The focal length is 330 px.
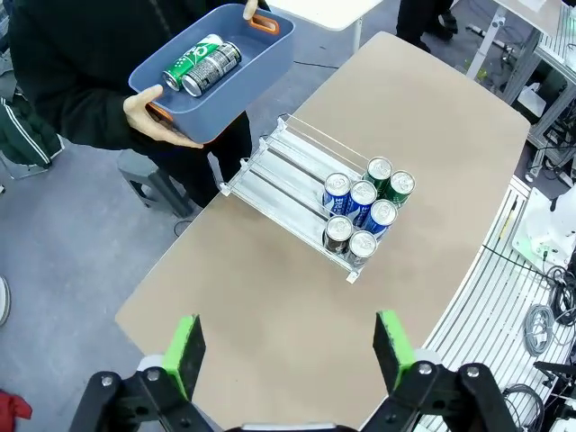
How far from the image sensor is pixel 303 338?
2.151 ft

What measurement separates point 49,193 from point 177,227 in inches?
43.46

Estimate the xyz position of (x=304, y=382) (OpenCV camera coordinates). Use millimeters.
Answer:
(31, 348, 625)

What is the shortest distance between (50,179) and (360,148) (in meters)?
2.19

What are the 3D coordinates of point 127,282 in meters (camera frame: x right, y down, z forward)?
(-0.900, 0.357, 1.613)

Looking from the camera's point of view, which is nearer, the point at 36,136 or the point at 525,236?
the point at 525,236

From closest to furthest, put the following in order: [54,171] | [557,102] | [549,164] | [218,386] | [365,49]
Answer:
[218,386], [365,49], [557,102], [549,164], [54,171]

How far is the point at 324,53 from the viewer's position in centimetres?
209.0

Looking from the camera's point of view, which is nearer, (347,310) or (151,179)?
(347,310)

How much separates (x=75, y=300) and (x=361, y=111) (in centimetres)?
182.2

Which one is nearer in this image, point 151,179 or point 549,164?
point 151,179

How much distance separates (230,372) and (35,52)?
2.450ft

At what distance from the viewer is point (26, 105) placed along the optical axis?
144.2cm

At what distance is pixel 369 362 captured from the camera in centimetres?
63.0

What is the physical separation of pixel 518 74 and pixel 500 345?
5.102 feet

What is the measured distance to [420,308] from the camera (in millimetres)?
660

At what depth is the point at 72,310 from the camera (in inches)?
61.28

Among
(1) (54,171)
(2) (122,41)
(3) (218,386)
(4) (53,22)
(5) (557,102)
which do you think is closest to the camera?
(4) (53,22)

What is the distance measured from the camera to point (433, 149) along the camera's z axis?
0.79 meters

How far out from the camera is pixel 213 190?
1234 millimetres

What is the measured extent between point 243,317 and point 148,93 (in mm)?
487

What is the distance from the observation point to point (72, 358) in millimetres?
1455

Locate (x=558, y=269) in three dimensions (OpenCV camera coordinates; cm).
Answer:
(83.2, 16.1, 74.5)
